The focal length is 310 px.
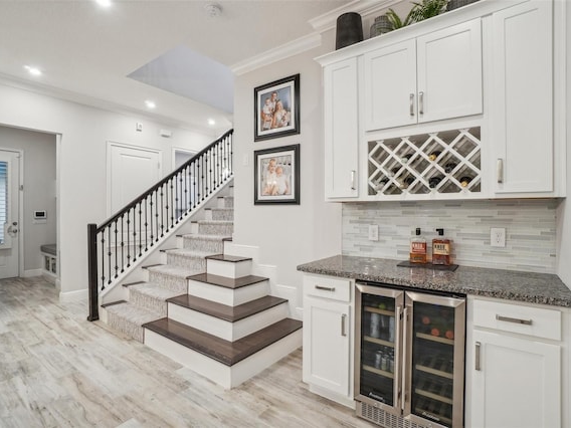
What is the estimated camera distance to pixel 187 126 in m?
6.14

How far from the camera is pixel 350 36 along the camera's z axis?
7.66ft

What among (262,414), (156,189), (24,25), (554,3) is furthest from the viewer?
(156,189)

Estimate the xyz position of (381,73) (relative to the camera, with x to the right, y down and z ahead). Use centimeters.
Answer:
(67, -98, 214)

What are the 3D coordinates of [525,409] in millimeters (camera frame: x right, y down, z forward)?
(1117, 910, 1416)

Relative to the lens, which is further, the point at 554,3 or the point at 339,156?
the point at 339,156

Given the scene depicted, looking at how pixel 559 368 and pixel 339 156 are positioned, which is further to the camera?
pixel 339 156

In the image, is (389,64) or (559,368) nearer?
(559,368)

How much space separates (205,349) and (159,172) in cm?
403

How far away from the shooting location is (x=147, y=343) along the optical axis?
9.92 ft

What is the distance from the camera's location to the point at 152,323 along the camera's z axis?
311 centimetres

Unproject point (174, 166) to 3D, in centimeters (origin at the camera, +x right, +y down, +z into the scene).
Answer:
(-217, -93, 599)

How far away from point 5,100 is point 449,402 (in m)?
5.60

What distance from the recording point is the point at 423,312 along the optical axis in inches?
67.0

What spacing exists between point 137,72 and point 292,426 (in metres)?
4.33

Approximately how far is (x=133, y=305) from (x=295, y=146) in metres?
2.70

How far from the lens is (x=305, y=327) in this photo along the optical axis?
215 centimetres

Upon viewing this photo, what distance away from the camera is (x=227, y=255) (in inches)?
148

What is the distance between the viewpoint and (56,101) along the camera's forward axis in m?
4.39

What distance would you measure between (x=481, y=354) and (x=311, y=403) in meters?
1.18

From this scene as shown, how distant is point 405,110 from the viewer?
205cm

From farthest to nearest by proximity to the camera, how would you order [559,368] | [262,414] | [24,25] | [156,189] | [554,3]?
[156,189]
[24,25]
[262,414]
[554,3]
[559,368]

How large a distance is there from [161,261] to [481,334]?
395 centimetres
